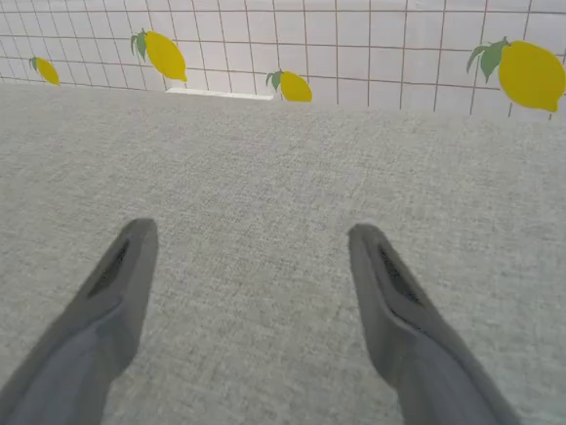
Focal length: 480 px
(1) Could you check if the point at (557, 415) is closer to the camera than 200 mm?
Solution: yep
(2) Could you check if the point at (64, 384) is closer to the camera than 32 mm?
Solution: nope
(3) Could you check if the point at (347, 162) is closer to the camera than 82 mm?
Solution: nope
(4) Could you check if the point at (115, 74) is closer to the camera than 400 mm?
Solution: nope
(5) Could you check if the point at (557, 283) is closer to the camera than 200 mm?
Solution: yep
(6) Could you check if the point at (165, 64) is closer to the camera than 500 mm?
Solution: nope
